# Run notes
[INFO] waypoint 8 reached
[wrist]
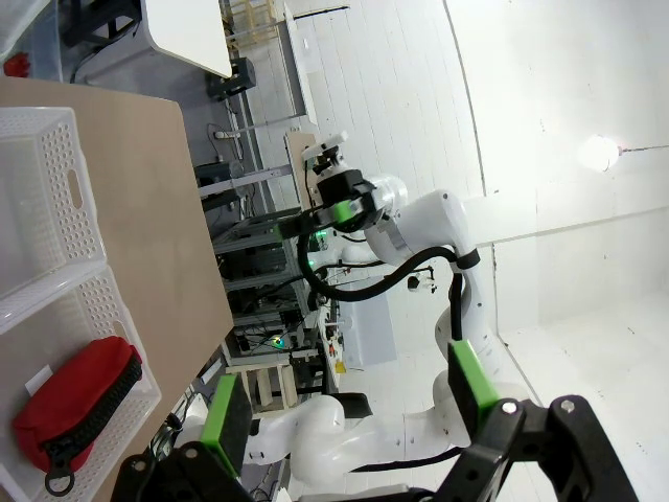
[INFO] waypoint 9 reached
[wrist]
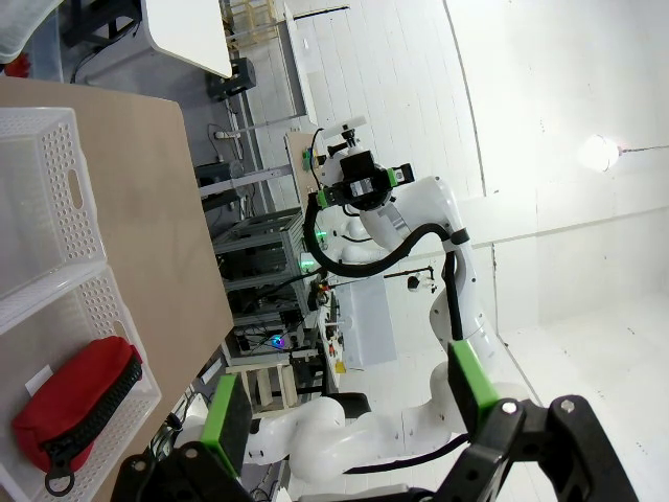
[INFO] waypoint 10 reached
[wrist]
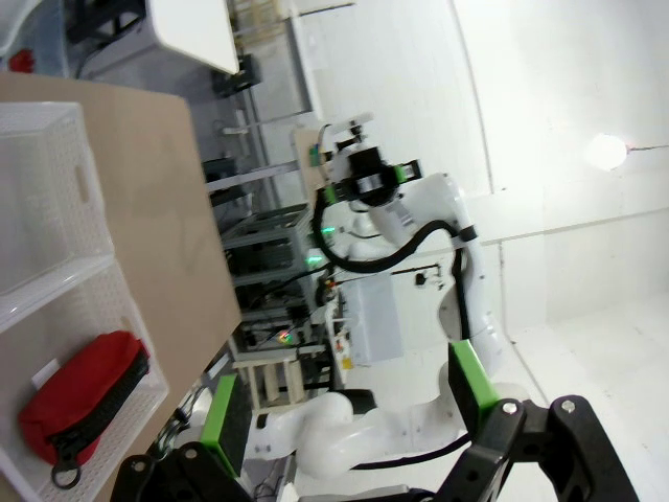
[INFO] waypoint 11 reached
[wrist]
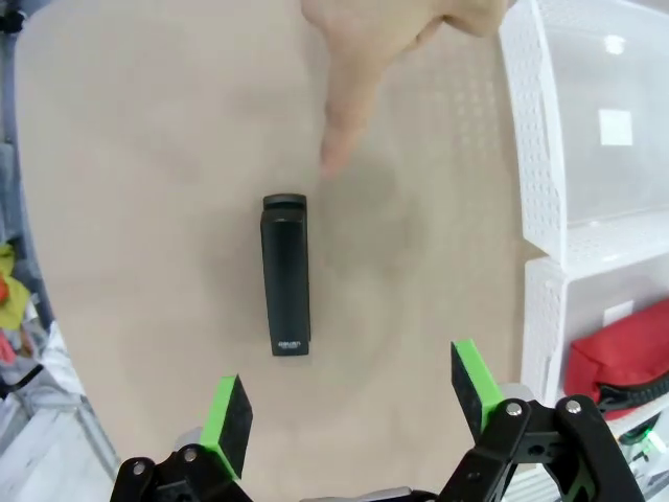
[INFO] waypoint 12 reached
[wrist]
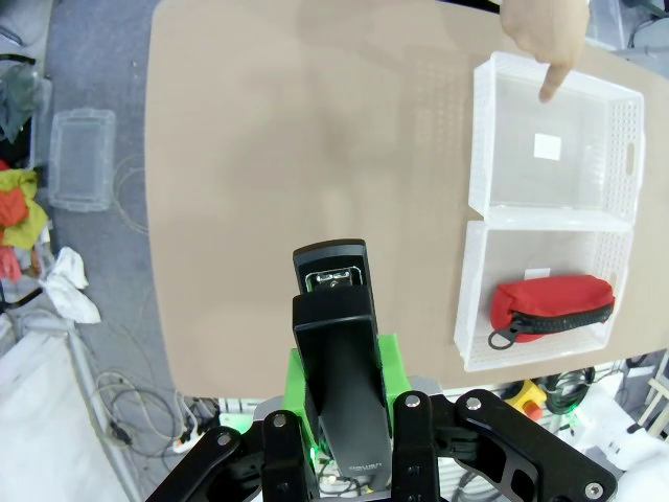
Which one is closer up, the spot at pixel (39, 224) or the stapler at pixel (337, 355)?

stapler at pixel (337, 355)

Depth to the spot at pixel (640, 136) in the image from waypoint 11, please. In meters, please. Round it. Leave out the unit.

0.3

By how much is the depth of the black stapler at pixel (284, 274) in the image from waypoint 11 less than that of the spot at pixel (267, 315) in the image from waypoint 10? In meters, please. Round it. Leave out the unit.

2.5

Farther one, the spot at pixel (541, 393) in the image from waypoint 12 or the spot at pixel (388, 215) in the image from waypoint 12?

spot at pixel (541, 393) in the image from waypoint 12

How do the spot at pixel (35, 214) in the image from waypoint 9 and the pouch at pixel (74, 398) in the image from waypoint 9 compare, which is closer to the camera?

pouch at pixel (74, 398) in the image from waypoint 9

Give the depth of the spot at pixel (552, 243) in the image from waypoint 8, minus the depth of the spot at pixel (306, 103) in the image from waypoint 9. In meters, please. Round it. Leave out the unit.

0.7

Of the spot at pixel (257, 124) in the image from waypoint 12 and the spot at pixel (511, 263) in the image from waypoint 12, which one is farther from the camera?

spot at pixel (511, 263) in the image from waypoint 12

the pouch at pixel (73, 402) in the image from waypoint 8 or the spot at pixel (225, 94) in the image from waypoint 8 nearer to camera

pouch at pixel (73, 402) in the image from waypoint 8

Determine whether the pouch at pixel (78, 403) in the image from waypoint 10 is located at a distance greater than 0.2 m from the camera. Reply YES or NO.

YES

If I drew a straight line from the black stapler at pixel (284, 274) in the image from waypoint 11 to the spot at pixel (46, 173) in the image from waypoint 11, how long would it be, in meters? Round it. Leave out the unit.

0.2

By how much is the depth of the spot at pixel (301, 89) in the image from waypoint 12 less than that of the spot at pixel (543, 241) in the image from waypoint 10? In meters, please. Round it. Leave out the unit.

3.6

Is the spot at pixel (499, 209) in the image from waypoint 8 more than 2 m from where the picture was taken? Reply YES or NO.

YES

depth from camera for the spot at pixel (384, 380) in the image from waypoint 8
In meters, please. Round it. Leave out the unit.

4.1

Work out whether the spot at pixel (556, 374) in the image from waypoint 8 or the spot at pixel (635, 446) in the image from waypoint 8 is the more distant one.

spot at pixel (556, 374) in the image from waypoint 8

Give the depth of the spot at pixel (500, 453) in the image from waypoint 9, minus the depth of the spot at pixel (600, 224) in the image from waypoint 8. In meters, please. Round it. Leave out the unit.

-3.8

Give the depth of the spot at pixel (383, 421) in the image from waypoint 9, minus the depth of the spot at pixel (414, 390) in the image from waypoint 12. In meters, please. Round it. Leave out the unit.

0.6

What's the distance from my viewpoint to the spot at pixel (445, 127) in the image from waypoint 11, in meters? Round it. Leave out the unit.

0.3

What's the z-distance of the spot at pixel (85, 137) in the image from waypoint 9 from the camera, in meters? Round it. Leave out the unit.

0.5

